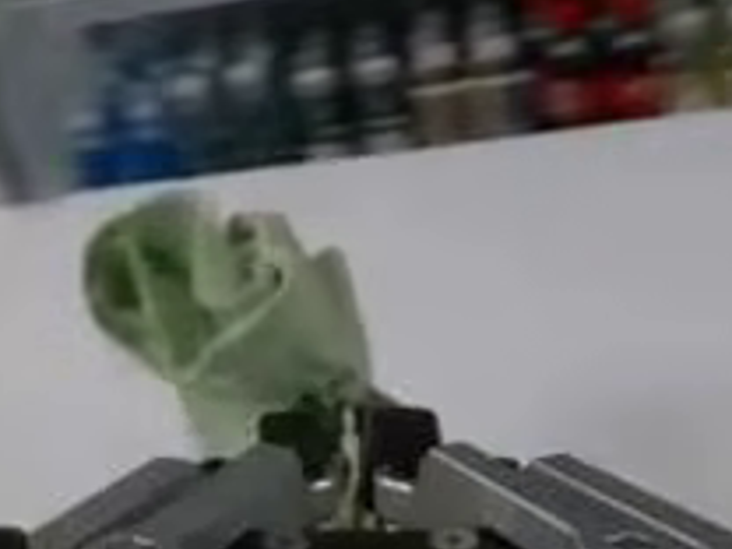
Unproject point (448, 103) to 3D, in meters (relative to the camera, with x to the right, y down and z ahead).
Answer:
(0.096, -0.205, 1.382)

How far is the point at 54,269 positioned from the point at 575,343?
0.916 feet

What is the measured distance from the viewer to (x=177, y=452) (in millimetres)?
469

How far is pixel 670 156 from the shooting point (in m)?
0.604

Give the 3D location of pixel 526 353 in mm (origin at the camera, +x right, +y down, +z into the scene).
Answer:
(64, 31, 487)

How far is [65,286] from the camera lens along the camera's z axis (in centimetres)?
59.3

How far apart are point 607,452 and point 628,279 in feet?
0.353

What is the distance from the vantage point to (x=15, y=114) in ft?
4.555

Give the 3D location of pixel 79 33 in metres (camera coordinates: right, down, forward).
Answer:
(-0.418, -0.350, 1.636)

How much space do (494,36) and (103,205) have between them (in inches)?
32.26

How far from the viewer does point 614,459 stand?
43.0cm

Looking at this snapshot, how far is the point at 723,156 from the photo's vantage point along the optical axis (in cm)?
59.5

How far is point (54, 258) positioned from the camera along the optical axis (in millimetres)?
620

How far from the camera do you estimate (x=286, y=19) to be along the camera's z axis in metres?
1.558

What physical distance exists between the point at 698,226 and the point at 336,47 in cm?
98.7

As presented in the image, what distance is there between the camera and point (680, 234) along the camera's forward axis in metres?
0.543
